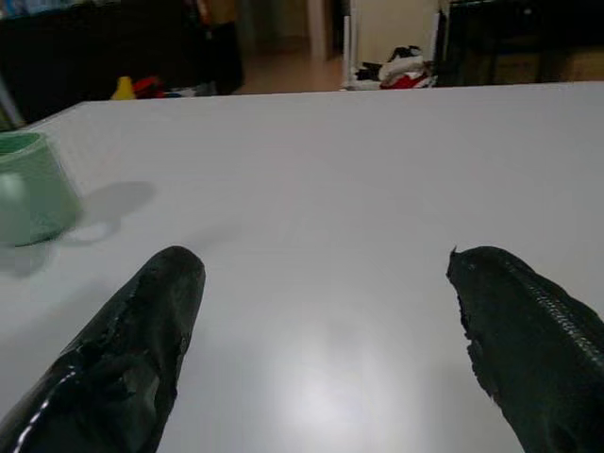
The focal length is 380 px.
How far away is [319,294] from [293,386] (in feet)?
0.227

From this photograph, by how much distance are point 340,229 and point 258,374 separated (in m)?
0.145

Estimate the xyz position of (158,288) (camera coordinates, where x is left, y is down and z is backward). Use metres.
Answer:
(0.029, 0.013, -0.077)

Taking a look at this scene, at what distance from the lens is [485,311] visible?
85mm

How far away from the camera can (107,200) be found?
42.4 centimetres

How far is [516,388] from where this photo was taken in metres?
0.075

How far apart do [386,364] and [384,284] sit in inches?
2.50

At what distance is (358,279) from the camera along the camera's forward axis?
0.271 metres

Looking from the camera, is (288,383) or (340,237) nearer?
(288,383)

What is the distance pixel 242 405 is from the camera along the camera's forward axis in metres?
0.203

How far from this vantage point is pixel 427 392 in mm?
195

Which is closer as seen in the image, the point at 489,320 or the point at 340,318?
the point at 489,320

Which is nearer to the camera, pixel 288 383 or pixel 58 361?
pixel 58 361

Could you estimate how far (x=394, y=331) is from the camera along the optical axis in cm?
22.9

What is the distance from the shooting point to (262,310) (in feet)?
0.847

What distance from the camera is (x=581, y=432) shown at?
60 millimetres

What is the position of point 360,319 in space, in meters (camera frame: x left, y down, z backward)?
(-0.037, 0.061, -0.241)

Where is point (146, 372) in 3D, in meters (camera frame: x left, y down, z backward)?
(0.028, 0.027, -0.068)

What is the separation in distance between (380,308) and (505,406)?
0.168 m

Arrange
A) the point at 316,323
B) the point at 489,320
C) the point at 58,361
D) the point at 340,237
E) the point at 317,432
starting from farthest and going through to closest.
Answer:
the point at 340,237 > the point at 316,323 > the point at 317,432 > the point at 489,320 > the point at 58,361

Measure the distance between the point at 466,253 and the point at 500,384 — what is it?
0.030m

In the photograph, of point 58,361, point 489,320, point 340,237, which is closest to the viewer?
point 58,361

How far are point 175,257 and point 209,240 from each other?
252 millimetres
